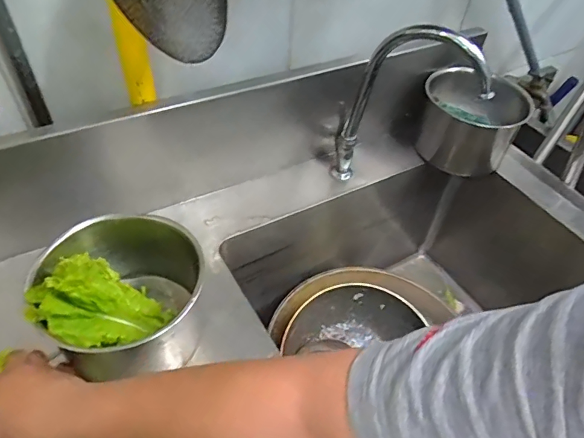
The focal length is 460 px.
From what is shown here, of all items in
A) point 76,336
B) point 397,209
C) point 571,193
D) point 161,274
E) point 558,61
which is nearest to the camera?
point 76,336

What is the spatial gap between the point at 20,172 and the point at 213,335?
1.001 feet

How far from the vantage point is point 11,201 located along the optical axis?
0.567 metres

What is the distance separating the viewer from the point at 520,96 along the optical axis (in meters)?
0.804

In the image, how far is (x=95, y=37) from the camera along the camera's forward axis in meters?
0.564

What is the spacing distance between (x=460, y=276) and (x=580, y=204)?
0.316 metres

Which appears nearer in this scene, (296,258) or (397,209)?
(296,258)

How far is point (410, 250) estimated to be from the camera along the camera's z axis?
1074 mm

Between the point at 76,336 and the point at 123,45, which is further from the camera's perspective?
the point at 123,45

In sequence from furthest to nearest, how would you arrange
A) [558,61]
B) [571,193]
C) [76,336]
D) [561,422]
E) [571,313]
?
1. [558,61]
2. [571,193]
3. [76,336]
4. [571,313]
5. [561,422]

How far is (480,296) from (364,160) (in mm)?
410

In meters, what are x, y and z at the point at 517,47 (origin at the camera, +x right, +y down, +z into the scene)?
(0.510, -0.386, 1.037)

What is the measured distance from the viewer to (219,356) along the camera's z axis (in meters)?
0.604

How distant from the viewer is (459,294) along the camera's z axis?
3.277ft

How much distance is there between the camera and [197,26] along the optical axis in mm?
469

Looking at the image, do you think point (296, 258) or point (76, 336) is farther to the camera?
point (296, 258)

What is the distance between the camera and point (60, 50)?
546mm

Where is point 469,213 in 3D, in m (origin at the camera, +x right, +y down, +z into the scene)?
(0.358, -0.010, 0.926)

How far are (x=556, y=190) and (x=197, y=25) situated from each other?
63.3 cm

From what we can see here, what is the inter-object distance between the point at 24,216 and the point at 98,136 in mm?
142

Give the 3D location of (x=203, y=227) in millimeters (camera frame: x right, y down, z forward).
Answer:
(-129, 13, 669)

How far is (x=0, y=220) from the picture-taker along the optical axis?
0.577 m

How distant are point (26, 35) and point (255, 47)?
0.301m
